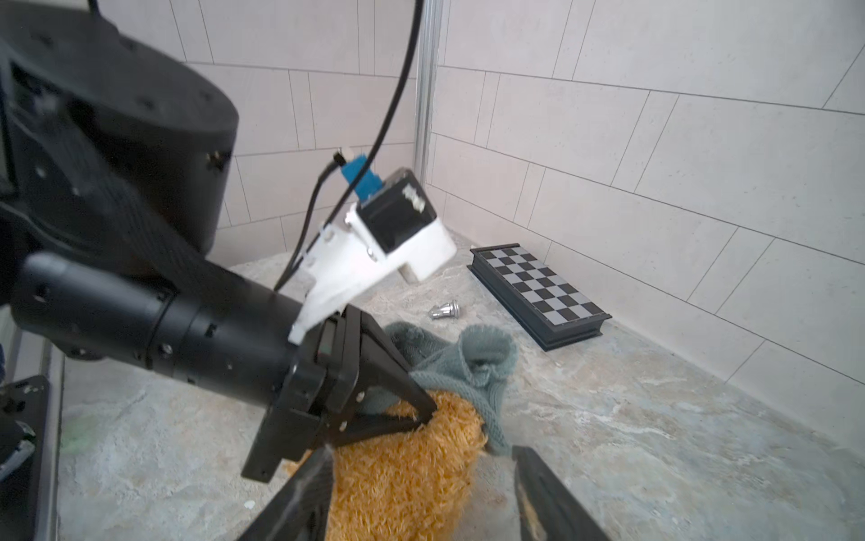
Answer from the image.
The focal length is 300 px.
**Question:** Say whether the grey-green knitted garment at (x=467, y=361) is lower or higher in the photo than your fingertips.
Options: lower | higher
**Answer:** higher

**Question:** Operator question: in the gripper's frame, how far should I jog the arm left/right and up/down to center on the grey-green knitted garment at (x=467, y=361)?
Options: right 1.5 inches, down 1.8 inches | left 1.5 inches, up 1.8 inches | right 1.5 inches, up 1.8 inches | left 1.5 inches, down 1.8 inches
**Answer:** right 1.5 inches, down 1.8 inches

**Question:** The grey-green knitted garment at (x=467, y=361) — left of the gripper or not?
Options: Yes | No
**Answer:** No

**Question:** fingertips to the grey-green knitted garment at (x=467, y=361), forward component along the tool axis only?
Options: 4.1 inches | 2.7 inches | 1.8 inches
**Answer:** 4.1 inches

